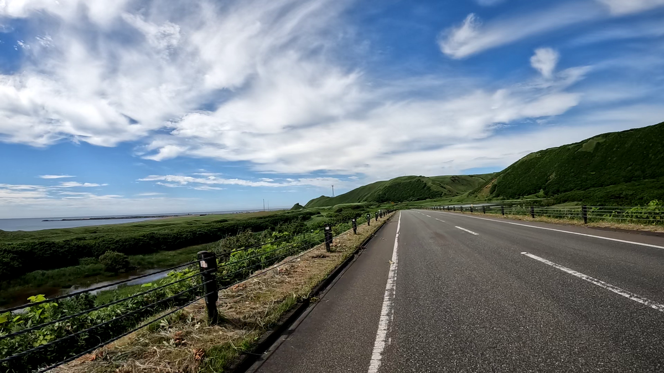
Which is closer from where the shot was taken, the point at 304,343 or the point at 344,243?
the point at 304,343

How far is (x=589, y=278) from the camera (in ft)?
17.9

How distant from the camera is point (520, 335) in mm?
3506

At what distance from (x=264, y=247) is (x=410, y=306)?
29.2 ft

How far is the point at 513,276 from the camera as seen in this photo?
6.16 m

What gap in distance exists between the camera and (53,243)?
3372 cm

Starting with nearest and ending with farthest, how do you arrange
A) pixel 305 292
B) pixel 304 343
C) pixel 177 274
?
pixel 304 343 → pixel 305 292 → pixel 177 274

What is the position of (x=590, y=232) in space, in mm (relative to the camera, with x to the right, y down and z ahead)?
(10560, 1875, 12352)

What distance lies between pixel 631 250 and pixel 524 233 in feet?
19.3

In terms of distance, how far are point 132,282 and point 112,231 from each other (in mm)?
37484

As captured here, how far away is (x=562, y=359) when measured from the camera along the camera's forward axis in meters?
2.91

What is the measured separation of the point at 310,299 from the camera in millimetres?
5992

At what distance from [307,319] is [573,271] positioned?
540 centimetres

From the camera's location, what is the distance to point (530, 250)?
902 cm

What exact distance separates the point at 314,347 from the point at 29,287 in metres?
33.0

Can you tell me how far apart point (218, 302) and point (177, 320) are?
3.20 ft

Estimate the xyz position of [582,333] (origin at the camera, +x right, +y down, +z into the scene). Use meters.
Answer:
(2.81, 1.65, 3.39)

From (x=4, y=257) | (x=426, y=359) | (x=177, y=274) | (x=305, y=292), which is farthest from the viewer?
(x=4, y=257)

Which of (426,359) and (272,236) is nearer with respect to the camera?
(426,359)

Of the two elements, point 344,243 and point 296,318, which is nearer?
point 296,318

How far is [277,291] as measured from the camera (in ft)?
21.1

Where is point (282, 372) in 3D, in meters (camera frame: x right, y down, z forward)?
(-0.54, 2.02, 3.29)

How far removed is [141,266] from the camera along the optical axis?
32.7 m
